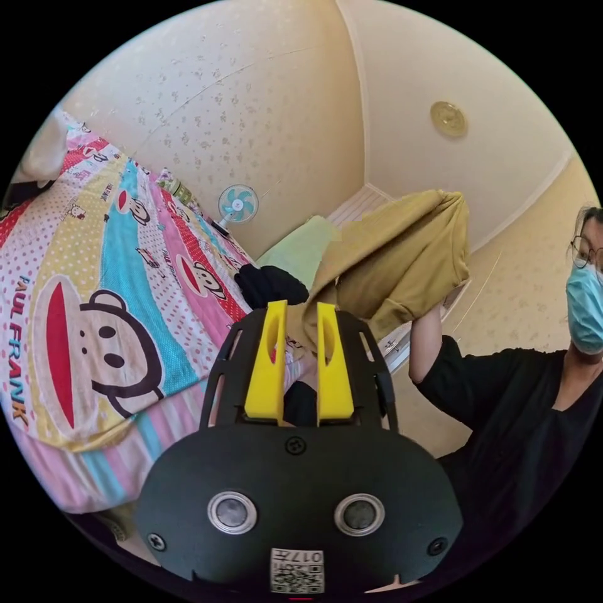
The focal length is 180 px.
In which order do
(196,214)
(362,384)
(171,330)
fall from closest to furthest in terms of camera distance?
(362,384), (171,330), (196,214)

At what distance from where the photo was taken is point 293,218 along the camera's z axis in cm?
251.8

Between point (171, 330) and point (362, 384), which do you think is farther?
point (171, 330)

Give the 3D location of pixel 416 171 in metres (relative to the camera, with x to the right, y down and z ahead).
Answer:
(1.684, -2.050, 1.862)

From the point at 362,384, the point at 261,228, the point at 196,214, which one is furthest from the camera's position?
the point at 261,228

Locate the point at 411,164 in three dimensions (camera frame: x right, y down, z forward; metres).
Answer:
(1.590, -2.141, 1.831)

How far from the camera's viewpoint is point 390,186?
100.86 inches

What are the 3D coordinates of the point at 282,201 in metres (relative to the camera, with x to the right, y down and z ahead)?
(-0.299, -1.427, 2.112)

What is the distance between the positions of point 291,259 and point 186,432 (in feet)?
8.307

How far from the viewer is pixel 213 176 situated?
1274 millimetres

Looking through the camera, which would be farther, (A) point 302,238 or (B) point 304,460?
(A) point 302,238

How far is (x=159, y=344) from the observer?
21.4 cm

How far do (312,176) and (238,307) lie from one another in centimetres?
235.1

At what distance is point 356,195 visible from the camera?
2973 mm

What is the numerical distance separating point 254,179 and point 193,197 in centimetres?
73.8

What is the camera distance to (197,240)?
767mm

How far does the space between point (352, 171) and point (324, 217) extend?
99.2cm

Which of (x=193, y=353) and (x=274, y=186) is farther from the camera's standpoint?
(x=274, y=186)

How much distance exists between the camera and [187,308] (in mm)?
354

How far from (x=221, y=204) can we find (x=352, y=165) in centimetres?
224.5

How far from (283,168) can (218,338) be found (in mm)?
2164

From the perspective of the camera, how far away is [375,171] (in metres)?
2.489

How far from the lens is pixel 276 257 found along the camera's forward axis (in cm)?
259.4
